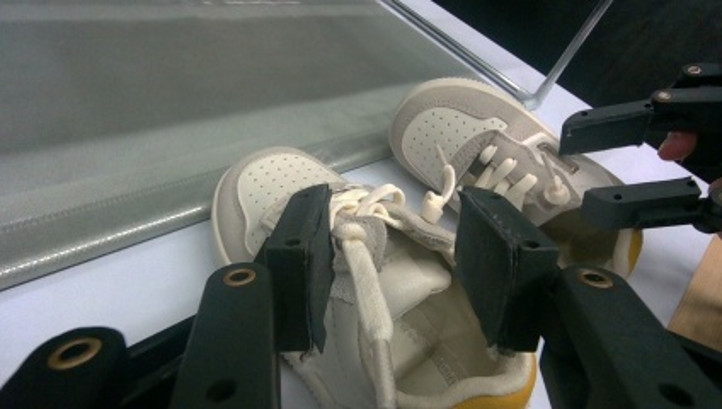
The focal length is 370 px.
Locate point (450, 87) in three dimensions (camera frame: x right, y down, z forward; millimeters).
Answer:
(51, -68, 213)

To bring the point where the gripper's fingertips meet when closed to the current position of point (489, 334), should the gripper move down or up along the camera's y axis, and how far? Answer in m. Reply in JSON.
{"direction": "down", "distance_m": 0.021}

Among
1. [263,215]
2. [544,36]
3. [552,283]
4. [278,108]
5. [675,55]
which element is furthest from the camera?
[544,36]

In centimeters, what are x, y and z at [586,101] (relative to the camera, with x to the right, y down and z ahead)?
(70.9, -32.6, 115.4)

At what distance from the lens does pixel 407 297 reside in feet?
0.40

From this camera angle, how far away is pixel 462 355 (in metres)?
0.14

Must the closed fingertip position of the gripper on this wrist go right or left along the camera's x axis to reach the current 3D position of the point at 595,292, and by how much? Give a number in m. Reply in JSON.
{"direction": "right", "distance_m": 0.031}

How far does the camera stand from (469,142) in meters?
0.21

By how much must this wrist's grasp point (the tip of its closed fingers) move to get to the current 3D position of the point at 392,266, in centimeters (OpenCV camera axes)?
(0.1, 1.3, 1.0)

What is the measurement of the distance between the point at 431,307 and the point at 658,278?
214 millimetres

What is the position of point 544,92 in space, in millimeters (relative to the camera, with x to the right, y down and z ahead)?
(192, -118, 386)

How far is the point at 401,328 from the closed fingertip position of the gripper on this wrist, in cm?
6.3

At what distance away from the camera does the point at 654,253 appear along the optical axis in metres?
0.28

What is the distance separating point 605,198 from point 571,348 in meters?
0.12

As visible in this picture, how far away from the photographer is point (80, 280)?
0.15 m

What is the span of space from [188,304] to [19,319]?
58mm

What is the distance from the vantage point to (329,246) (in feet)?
0.31

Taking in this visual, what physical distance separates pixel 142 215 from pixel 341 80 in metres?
0.20

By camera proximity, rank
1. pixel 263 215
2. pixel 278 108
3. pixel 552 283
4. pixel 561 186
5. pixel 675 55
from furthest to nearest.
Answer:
pixel 675 55 > pixel 278 108 > pixel 561 186 > pixel 263 215 > pixel 552 283

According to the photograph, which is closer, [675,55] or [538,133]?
[538,133]

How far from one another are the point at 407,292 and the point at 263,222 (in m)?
0.06

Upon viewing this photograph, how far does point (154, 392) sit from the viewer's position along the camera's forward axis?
0.195ft

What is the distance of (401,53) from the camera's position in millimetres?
393

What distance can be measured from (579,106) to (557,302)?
0.45 m

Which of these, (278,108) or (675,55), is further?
(675,55)

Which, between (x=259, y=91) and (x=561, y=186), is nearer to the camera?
(x=561, y=186)

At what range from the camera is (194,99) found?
24.8 cm
